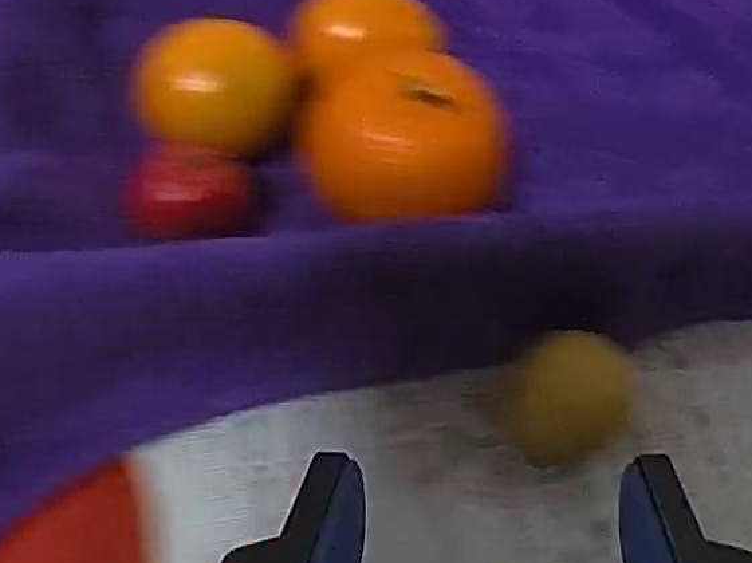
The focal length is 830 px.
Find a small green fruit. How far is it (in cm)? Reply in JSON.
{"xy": [573, 398], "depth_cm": 15.1}
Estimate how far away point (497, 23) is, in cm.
24.4
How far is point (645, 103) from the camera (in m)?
0.236
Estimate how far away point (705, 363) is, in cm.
18.6
